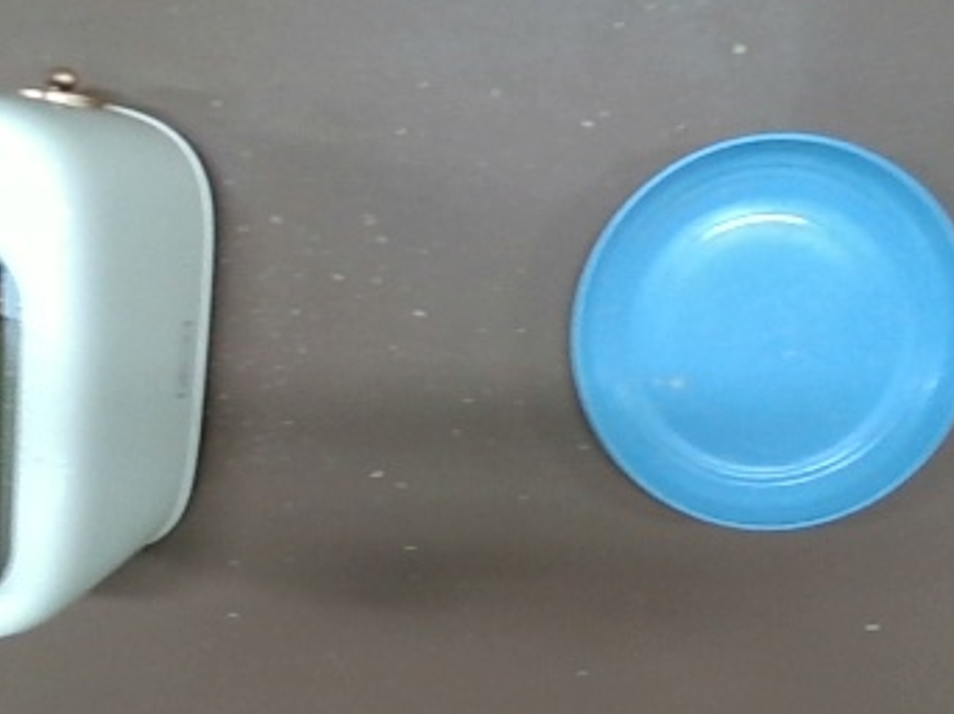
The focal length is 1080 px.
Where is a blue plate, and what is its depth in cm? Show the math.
Position in the image: (779, 305)
Edge pixels: (776, 135), (776, 528)
Span in pixels = 528 − 135 = 393 px
True span ≈ 19.8 cm
Depth = focal length × true span / span in pixels = 1080 × 19.8 / 393 = 54.4 cm
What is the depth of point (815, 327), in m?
0.551
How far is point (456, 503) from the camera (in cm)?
58.8
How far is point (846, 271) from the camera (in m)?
0.542
